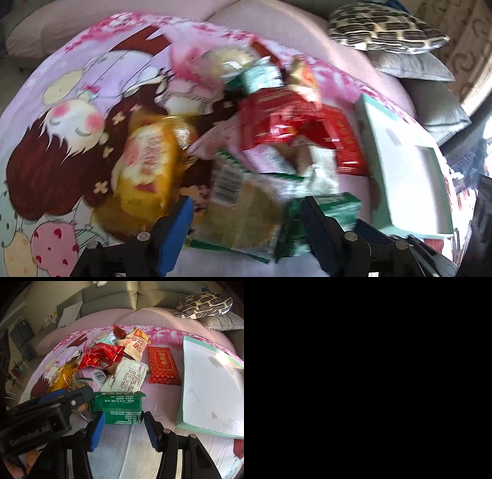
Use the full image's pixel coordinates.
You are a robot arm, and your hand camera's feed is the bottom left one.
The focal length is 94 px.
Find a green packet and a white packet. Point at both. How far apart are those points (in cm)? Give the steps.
Green packet: pixel (118, 408), depth ≈ 11.6 cm
White packet: pixel (129, 376), depth ≈ 14.6 cm
Offset in the image plane ≈ 4.6 cm
Depth offset = 14.6 - 11.6 = 3.0 cm
Distance = sqrt(offset in the image plane^2 + depth offset^2) = sqrt(4.6^2 + 3.0^2) = 5.5 cm
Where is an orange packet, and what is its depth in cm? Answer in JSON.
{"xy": [60, 378], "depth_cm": 16.3}
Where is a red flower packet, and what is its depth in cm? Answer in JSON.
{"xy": [100, 357], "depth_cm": 13.2}
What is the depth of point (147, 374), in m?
0.170
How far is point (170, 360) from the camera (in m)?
0.169
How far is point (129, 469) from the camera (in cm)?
9.3
